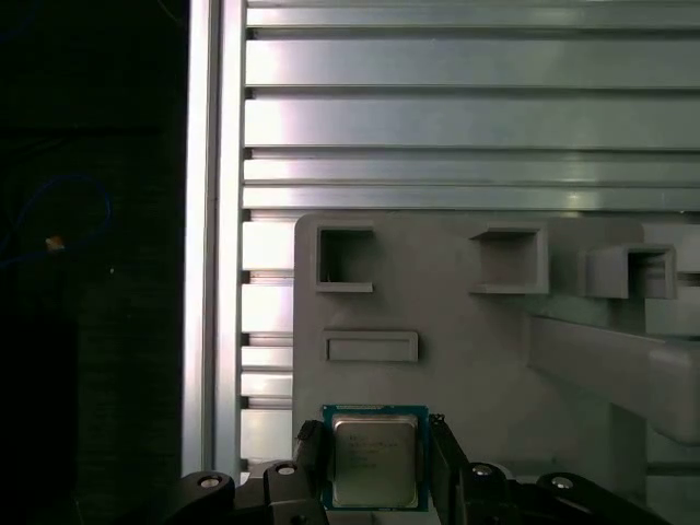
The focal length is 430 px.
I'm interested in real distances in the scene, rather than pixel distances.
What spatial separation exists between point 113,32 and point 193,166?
1190 mm

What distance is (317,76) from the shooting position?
280 mm

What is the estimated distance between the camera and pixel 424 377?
10.49 inches

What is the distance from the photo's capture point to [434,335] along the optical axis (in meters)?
0.267

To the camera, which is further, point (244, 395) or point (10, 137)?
point (10, 137)

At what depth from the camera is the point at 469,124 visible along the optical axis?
10.93 inches

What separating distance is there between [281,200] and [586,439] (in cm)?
24.2

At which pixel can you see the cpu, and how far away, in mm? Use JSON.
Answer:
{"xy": [374, 465], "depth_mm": 146}

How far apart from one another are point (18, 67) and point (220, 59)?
4.174 ft

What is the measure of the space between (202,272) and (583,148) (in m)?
0.257

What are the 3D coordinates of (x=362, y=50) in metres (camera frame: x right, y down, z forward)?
(0.008, -0.141, 0.280)

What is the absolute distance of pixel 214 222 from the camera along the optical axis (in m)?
0.283

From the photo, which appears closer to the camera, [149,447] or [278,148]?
[278,148]

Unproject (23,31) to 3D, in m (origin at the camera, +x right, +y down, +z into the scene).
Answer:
(-0.892, -0.646, 1.170)

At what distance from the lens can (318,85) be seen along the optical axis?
0.279m

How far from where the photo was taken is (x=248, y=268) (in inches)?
10.94

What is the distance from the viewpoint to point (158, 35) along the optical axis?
1.162 m

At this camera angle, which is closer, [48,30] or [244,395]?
[244,395]
